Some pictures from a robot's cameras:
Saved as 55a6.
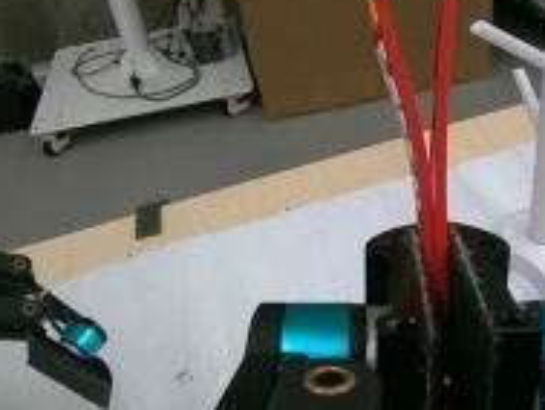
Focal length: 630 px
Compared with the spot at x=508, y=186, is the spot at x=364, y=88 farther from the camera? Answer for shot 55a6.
Yep.
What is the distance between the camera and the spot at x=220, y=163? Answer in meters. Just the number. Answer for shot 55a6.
1.80
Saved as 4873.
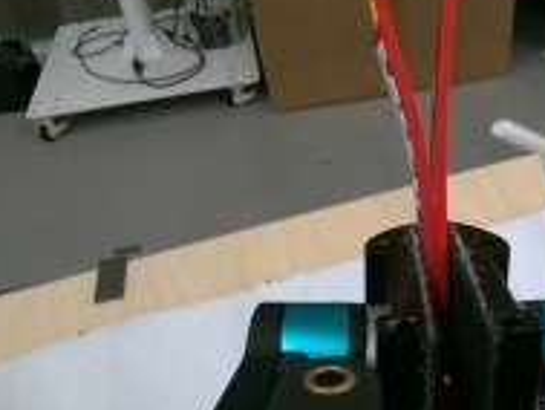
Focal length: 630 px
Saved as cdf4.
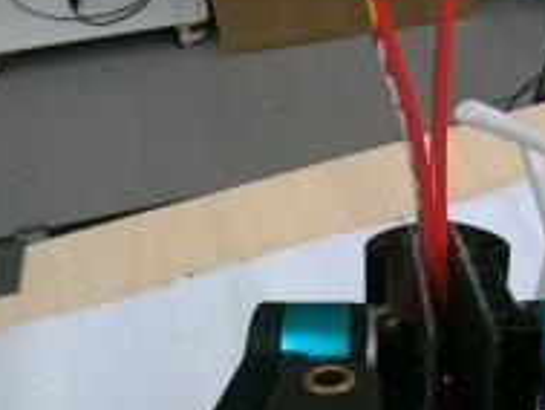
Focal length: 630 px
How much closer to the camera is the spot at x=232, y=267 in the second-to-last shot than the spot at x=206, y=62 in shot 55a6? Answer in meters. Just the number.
1.69
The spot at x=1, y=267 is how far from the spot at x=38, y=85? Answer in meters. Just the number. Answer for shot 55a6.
2.16
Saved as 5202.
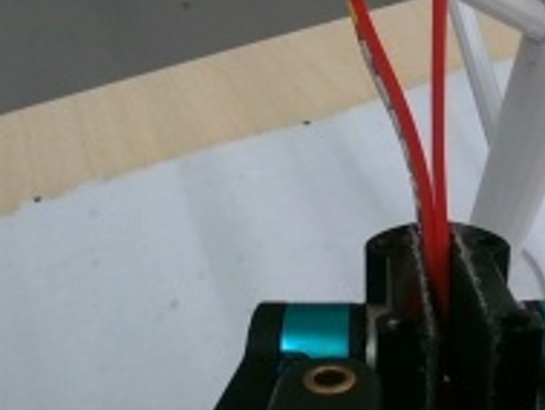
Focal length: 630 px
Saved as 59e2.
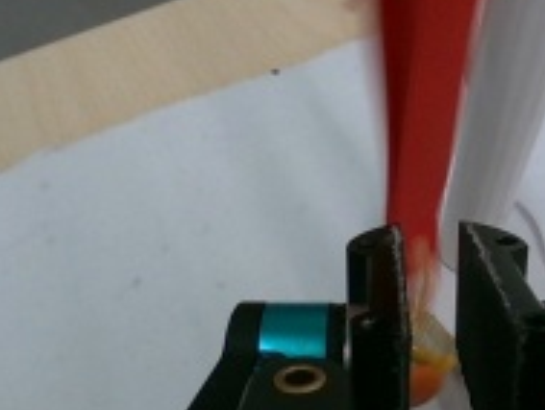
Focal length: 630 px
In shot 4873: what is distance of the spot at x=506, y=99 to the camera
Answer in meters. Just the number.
1.82
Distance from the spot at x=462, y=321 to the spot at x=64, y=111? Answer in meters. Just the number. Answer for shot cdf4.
1.67
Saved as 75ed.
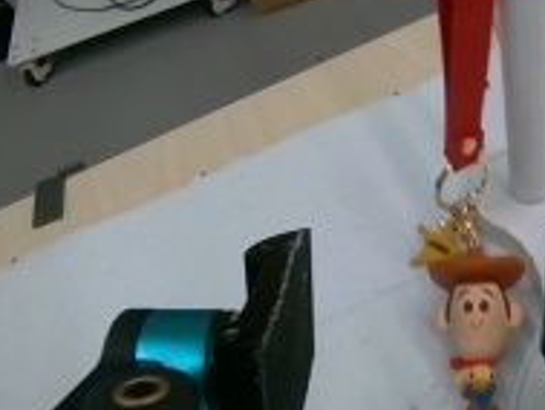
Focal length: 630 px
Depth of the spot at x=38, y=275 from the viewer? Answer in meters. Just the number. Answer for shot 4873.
1.45
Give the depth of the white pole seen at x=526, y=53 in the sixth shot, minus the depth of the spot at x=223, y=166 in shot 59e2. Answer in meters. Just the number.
-0.04
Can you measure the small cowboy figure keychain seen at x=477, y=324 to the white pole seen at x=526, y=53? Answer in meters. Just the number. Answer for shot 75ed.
0.11
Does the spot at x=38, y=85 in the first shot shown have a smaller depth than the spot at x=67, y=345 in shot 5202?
Nope.
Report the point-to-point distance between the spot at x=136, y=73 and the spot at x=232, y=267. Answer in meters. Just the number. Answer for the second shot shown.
1.62
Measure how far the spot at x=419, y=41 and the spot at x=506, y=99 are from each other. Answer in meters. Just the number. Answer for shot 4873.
0.31
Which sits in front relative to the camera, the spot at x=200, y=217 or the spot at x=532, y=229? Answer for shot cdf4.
spot at x=532, y=229
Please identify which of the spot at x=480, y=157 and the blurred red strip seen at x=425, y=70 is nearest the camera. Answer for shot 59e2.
blurred red strip seen at x=425, y=70
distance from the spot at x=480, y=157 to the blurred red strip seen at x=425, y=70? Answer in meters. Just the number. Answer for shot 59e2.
0.05
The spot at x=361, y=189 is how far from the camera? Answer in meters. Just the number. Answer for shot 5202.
0.29
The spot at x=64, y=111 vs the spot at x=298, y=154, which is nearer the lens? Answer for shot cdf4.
spot at x=298, y=154
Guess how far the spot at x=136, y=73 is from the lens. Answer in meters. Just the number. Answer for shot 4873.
1.99
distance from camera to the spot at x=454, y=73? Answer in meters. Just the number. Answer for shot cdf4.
1.66
